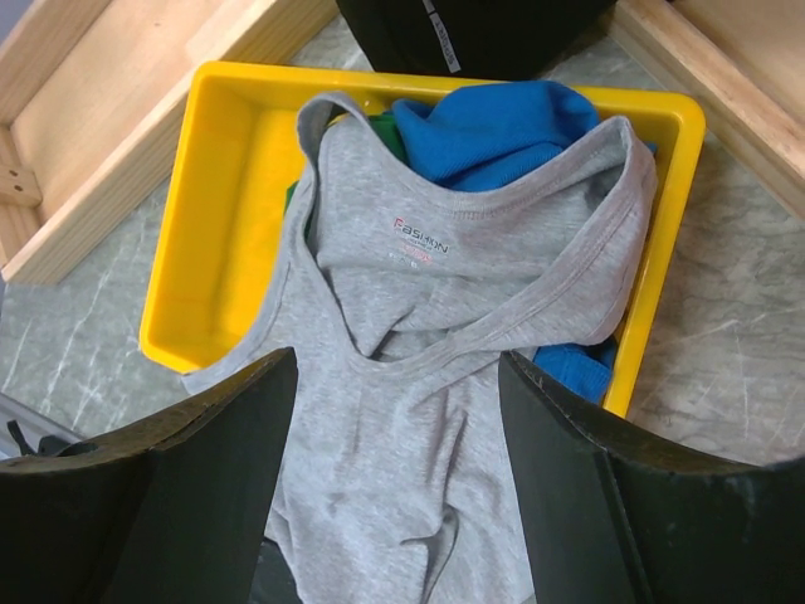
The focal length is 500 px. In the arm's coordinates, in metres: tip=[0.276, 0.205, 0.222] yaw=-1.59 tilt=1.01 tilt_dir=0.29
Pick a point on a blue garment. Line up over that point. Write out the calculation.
Blue garment: pixel (491, 132)
Where the gripper would land: (542, 343)
Error right in the image: about -0.003 m
Error up in the image: about 0.111 m
Image right, in the arm's axes = (cos(yaw), sin(yaw)) = (cos(-1.59), sin(-1.59)) = (-0.019, -1.000)
Image up, in the arm's axes = (-sin(yaw), cos(yaw)) = (1.000, -0.019)
Move = error right * image right + error up * image up = -0.003 * (-0.019, -1.000) + 0.111 * (1.000, -0.019) = (0.111, 0.001) m
Target = tip + move = (0.276, 0.205) + (0.111, 0.001) = (0.387, 0.206) m
Distance to move = sqrt(0.111^2 + 0.001^2) = 0.111 m
Lined up already (within 0.02 m)? 0.111 >= 0.02, so no
